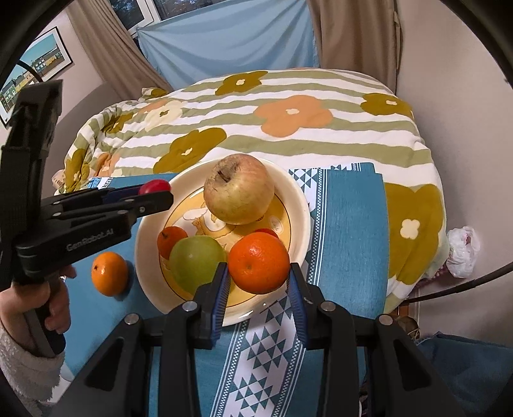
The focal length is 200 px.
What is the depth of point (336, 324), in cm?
6.2
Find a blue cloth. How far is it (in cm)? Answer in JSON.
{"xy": [349, 225], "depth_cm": 19.0}
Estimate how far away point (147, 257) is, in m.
0.20
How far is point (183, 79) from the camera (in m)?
1.22
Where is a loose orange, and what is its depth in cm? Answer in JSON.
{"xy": [109, 273], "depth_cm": 18.2}
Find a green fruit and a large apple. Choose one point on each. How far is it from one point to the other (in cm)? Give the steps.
Green fruit: at (196, 261), depth ≈ 15.4 cm
Large apple: at (239, 189), depth ≈ 17.0 cm
Gap across the image ≈ 7.0 cm
Depth gap = 17.0 - 15.4 = 1.6 cm
Total distance = sqrt(gap across the image^2 + depth gap^2) = sqrt(7.0^2 + 1.6^2) = 7.2 cm
